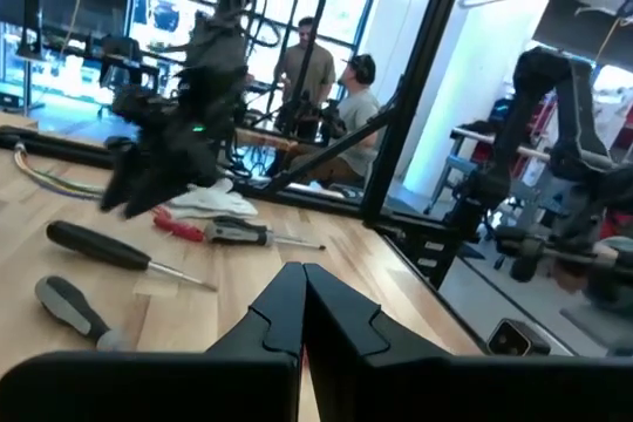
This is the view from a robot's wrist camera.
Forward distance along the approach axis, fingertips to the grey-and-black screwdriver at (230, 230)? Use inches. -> 16.2 inches.
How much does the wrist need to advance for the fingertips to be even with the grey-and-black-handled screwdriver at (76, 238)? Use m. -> 0.280 meters.
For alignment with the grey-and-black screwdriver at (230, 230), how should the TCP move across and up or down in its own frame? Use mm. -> Left 63 millimeters, down 150 millimeters.
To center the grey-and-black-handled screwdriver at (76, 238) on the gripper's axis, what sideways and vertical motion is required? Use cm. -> Left 21.7 centimeters, down 10.7 centimeters.
